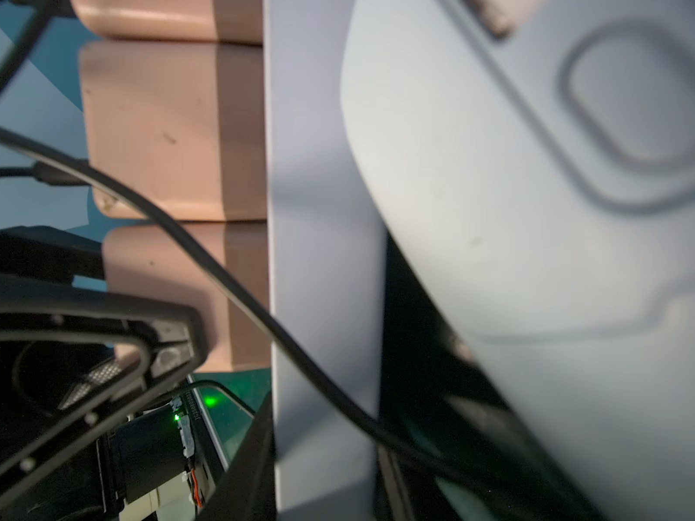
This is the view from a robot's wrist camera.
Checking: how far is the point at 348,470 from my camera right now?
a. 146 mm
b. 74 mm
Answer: b
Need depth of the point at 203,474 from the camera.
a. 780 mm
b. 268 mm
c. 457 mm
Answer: b
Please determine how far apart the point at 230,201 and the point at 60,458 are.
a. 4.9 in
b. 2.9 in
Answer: b
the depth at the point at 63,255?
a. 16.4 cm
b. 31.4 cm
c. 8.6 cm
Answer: c
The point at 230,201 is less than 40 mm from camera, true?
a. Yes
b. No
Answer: b
